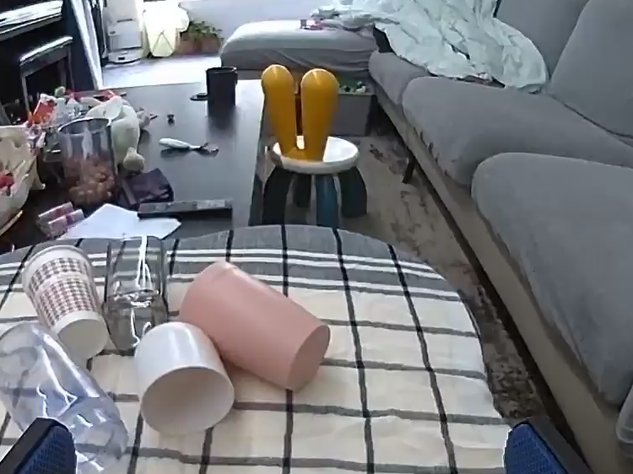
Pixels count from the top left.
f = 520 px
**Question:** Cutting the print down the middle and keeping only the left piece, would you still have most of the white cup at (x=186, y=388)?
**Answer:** yes

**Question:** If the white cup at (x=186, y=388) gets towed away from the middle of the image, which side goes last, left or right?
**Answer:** right

